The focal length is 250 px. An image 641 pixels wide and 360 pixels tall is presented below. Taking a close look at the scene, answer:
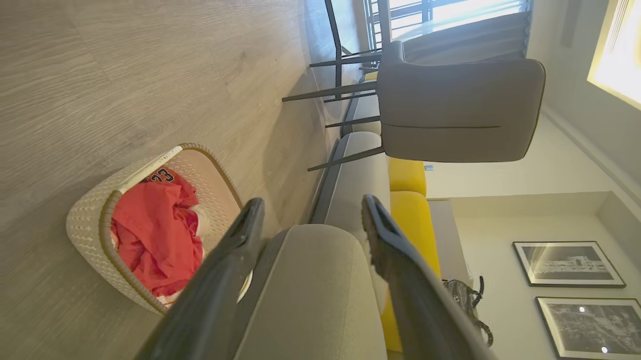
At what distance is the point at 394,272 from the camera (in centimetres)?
7.7

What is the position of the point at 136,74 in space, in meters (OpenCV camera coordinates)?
(-0.362, -0.191, 0.477)

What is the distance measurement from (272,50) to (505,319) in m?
2.42

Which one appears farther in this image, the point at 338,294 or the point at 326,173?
the point at 326,173

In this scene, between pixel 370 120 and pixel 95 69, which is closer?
pixel 95 69

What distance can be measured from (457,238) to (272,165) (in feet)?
6.22

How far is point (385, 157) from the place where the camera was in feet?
5.56

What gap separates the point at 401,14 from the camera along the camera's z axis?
3.14 metres

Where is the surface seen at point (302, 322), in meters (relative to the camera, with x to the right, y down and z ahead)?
(-0.036, 0.345, 0.546)

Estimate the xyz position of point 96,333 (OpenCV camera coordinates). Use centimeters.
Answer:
(-36.5, 27.0, 37.8)

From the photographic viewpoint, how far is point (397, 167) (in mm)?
2276

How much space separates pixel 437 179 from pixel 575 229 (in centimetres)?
125.3

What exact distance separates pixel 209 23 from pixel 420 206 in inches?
74.53

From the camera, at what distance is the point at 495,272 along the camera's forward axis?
204.4 cm

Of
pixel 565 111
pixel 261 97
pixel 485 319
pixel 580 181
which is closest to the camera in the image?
pixel 261 97

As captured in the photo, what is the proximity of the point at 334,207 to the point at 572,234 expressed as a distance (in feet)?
7.84

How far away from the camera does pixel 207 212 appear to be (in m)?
0.54

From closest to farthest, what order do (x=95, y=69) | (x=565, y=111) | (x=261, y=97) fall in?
(x=95, y=69)
(x=261, y=97)
(x=565, y=111)

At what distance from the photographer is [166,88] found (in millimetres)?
538

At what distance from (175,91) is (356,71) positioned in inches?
70.67

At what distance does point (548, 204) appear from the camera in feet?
7.10

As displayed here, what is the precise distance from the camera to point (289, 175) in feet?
3.48

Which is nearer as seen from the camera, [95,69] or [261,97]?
[95,69]
